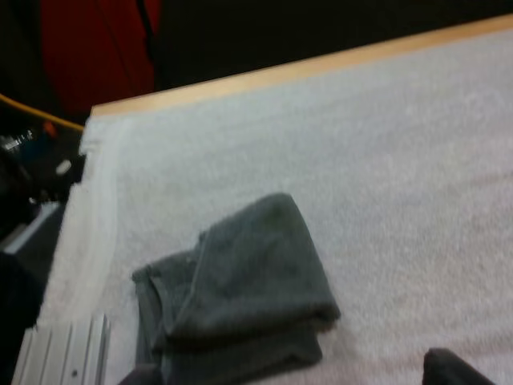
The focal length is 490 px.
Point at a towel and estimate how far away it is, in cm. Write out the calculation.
Position in the image: (232, 308)
Opposite edges: (139, 338), (322, 267)
Span in pixels = √((322 - 139)² + (338 - 267)²) = 196 px
True span ≈ 16.5 cm
Depth = focal length · true span / span in pixels = 490 · 16.5 / 196 = 41.2 cm
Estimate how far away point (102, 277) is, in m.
0.476
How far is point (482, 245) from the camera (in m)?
0.428
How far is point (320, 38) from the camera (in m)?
0.908
